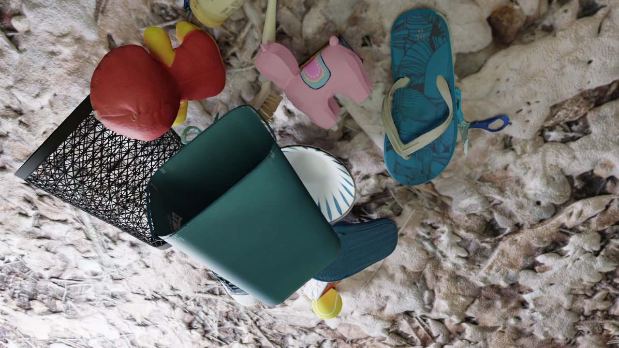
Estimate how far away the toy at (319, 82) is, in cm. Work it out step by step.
Opposite edges: (260, 47), (338, 120)
Actual size across the line of sight ≈ 15.0 cm
Apparent size = sqrt((338 - 260)^2 + (120 - 47)^2) = 107 px
Focal length ≈ 440 px
Distance = focal length * actual size / apparent size = 440 * 15.0 / 107 = 61.7 cm
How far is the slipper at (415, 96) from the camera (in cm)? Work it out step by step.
Opposite edges: (417, 8), (423, 184)
Actual size across the line of sight ≈ 27.1 cm
Apparent size = sqrt((423 - 417)^2 + (184 - 8)^2) = 176 px
Distance = focal length * actual size / apparent size = 440 * 27.1 / 176 = 67.8 cm
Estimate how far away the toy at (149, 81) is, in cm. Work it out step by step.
Opposite edges: (97, 120), (215, 41)
Actual size across the line of sight ≈ 20.1 cm
Apparent size = sqrt((215 - 97)^2 + (120 - 41)^2) = 142 px
Distance = focal length * actual size / apparent size = 440 * 20.1 / 142 = 62.3 cm
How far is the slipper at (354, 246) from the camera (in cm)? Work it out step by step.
Opposite edges: (313, 278), (395, 224)
Actual size across the line of sight ≈ 17.9 cm
Apparent size = sqrt((395 - 313)^2 + (278 - 224)^2) = 98 px
Distance = focal length * actual size / apparent size = 440 * 17.9 / 98 = 80.4 cm
